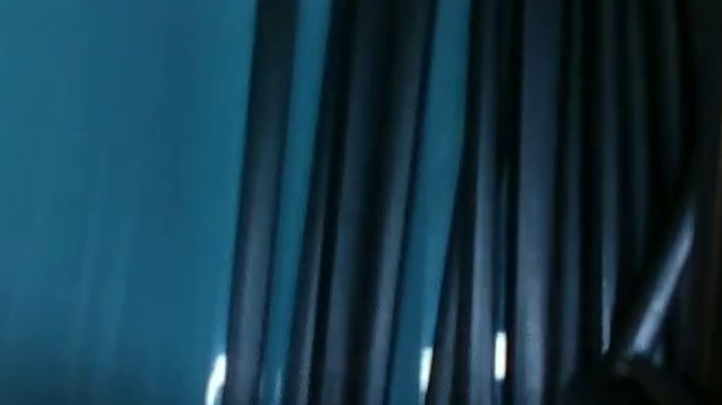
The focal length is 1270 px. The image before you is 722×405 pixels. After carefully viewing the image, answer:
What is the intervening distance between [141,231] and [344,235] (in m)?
0.031

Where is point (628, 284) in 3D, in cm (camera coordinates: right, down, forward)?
(3.8, 1.2, 18.9)

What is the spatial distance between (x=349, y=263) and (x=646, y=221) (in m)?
0.044

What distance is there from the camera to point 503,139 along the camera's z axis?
0.196 m

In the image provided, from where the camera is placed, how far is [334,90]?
0.664 feet

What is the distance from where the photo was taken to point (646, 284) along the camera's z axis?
7.33 inches

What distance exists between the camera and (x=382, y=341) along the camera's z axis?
194 millimetres

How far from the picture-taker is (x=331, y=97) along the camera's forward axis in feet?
0.664

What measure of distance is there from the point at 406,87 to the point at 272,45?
0.93 inches

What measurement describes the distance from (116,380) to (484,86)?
0.071 meters

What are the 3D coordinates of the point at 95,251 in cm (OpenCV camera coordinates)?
(-3.8, 0.7, 18.1)

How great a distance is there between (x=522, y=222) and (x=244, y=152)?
47 mm

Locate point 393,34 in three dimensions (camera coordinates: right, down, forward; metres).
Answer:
(0.005, -0.027, 0.202)

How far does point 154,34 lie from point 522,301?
2.71 inches

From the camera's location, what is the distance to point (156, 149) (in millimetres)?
196

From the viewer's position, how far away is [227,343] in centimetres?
20.1

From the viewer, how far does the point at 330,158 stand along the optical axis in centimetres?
20.1

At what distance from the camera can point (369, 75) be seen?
0.660ft
